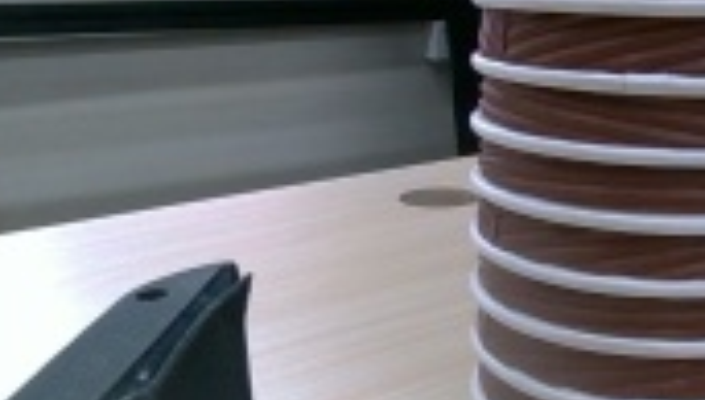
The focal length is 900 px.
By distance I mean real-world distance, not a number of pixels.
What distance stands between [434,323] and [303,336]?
0.051 m

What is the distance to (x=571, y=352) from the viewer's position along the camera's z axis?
190 mm

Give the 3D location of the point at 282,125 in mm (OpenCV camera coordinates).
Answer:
(-117, -131, 1671)

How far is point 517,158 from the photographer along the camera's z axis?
0.634ft

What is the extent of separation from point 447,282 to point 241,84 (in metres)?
1.262

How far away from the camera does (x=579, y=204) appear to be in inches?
7.14

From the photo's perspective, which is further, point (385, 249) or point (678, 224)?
point (385, 249)

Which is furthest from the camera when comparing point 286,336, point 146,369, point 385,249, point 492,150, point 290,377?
point 385,249

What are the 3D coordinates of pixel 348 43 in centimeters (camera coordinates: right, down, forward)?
(0.1, -28.8, 170.5)

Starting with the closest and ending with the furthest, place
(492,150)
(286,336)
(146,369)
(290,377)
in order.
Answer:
(146,369) < (492,150) < (290,377) < (286,336)

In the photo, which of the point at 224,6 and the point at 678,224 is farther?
the point at 224,6

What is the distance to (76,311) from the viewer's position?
1.274ft

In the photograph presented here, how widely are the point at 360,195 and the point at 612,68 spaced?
1.272 ft

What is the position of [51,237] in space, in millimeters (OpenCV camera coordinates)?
(-153, 20, 495)

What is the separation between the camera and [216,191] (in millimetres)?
1632

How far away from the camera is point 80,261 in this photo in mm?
453

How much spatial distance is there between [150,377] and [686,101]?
124 mm

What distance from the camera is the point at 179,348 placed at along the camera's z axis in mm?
88

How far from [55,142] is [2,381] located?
1.214 metres

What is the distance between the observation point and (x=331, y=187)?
0.582 m

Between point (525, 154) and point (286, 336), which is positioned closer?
point (525, 154)

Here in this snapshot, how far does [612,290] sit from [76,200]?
1424 mm

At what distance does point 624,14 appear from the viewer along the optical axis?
0.166m
